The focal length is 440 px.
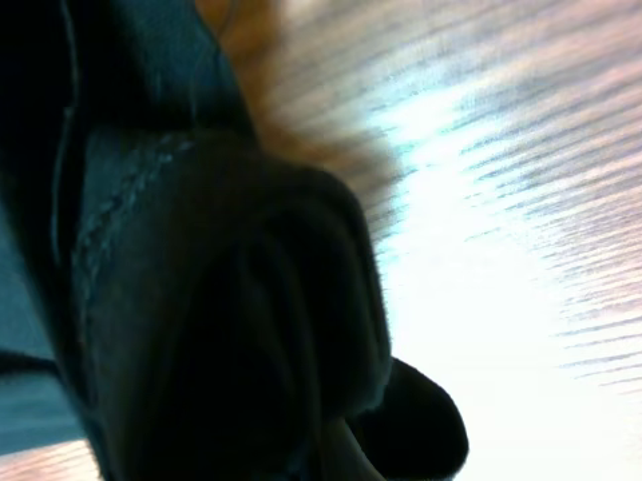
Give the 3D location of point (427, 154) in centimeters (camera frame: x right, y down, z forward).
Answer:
(2.6, -2.1, 11.0)

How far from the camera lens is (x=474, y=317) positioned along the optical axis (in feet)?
0.50

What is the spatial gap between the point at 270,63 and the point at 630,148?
87 millimetres

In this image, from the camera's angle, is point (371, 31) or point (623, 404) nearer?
point (371, 31)

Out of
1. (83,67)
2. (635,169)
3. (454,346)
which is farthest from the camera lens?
(454,346)

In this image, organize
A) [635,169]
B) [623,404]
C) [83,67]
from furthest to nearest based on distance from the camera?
1. [623,404]
2. [635,169]
3. [83,67]

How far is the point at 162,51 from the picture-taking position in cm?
8.7

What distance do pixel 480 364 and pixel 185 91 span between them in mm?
146

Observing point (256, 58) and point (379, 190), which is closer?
point (256, 58)

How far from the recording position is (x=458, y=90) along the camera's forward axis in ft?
0.33

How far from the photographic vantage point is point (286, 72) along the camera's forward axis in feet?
0.32

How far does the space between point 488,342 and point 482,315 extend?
1.6cm

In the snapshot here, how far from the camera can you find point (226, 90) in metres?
0.09

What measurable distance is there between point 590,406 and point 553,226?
4.34 inches

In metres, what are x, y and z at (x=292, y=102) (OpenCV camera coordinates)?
(-0.007, -0.032, 0.101)

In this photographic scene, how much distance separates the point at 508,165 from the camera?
0.11 m

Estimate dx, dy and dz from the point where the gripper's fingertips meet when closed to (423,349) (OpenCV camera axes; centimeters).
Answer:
(4.8, 0.6, 7.3)

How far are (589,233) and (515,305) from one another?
3.4 cm

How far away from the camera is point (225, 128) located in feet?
0.32

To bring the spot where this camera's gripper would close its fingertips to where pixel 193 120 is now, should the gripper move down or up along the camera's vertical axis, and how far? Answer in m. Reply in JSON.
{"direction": "up", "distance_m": 0.061}

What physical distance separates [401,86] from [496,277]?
7.1cm

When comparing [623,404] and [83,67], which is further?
[623,404]

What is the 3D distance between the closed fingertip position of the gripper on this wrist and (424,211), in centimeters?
6.4

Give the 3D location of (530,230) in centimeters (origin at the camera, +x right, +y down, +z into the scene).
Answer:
(5.8, -0.3, 12.7)

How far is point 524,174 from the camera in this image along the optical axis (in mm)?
114

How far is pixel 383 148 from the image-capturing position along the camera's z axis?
11.0cm

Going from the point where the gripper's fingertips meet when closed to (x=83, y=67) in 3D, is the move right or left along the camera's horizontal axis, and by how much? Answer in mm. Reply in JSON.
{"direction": "left", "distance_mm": 41}
